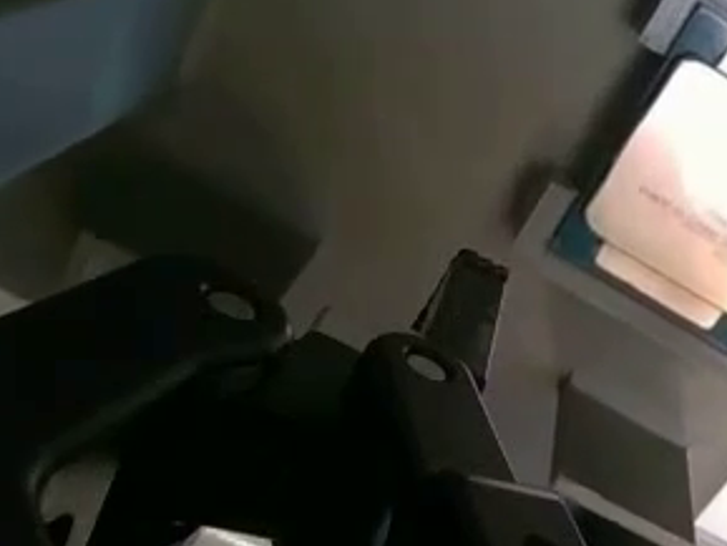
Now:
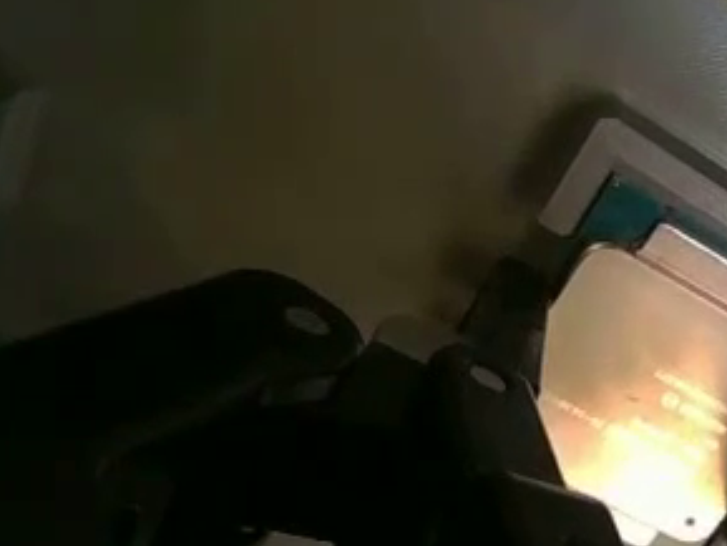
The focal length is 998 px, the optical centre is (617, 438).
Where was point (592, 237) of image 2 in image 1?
[683, 54]
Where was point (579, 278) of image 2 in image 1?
[671, 89]
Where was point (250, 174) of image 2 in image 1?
[408, 9]
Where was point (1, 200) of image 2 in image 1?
[208, 30]
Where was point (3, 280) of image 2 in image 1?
[202, 100]
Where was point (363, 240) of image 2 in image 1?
[493, 66]
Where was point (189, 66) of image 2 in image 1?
out of view
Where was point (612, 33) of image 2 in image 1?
out of view
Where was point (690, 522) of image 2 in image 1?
out of view
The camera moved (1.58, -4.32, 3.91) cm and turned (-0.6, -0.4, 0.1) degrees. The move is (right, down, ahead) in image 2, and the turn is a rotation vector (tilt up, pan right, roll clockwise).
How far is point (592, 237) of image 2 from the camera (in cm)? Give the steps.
Same point in image 1: (683, 54)
Lens distortion: small
With the camera's turn undone = (683, 54) rotated by (0.6, 0.4, -0.1) degrees = (690, 42)
Disparity in y = 42 - 237 = -195 px
Pixels from centre = 42 - 438 = -396 px
Depth = (focal length · move down - pixels from centre · move ahead) / disparity = (998 · (-4.32) - (-396) · 3.91) / (-195) = (-4311.36 - (-1548.36)) / (-195) = -2763 / (-195) = 14.2 cm
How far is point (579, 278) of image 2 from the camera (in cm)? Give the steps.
Same point in image 1: (671, 89)
Lens distortion: small
With the camera's turn undone = (671, 89) rotated by (0.6, 0.4, -0.1) degrees = (678, 77)
Disparity in y = 77 - 278 = -201 px
Pixels from centre = 77 - 438 = -361 px
Depth = (focal length · move down - pixels from centre · move ahead) / disparity = (998 · (-4.32) - (-361) · 3.91) / (-201) = (-4311.36 - (-1411.51)) / (-201) = -2899.85 / (-201) = 14.4 cm
